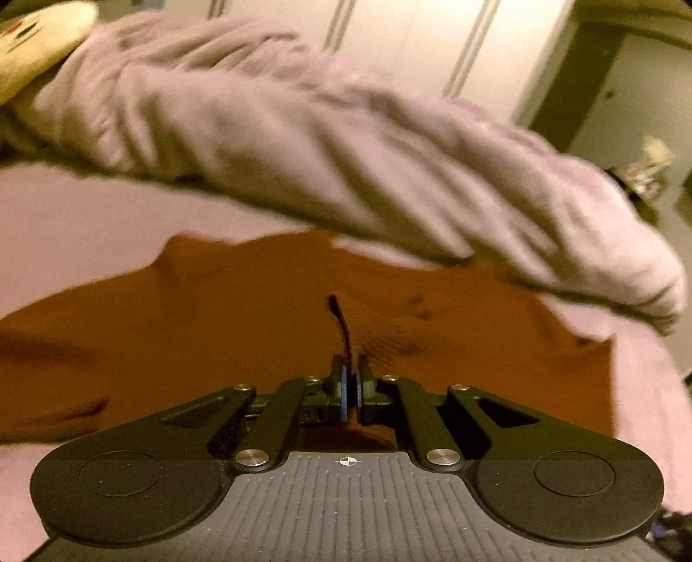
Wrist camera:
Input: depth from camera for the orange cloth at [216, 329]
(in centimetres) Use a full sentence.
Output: Looking through the camera, the orange cloth at [216, 329] is about 22.8cm away.
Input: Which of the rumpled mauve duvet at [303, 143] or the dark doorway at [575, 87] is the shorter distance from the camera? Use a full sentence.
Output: Of the rumpled mauve duvet at [303, 143] and the dark doorway at [575, 87], the one in front from the camera's view is the rumpled mauve duvet.
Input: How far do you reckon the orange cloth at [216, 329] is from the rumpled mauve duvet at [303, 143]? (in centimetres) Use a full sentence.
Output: The segment joining the orange cloth at [216, 329] and the rumpled mauve duvet at [303, 143] has a length of 22.5cm.
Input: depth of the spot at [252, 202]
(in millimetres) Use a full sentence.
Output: Measured from the camera, the spot at [252, 202] is 367mm away.
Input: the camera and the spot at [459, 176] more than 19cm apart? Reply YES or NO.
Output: YES.
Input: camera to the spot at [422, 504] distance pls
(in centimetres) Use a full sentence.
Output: The estimated depth of the spot at [422, 504] from the camera is 4.7cm.
